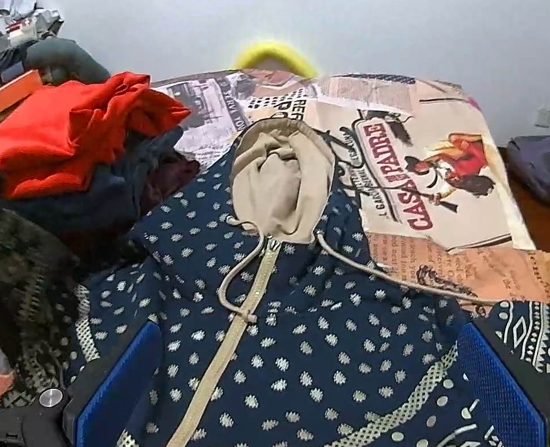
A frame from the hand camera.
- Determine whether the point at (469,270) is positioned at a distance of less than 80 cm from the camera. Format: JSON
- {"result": true}
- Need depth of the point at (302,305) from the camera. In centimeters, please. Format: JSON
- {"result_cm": 32.6}
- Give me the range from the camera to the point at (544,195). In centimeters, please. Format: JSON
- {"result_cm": 107.2}
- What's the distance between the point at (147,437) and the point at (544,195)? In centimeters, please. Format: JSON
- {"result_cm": 145.0}
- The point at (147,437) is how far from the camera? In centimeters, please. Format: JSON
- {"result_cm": 22.0}
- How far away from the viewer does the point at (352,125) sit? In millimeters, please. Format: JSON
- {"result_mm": 615}
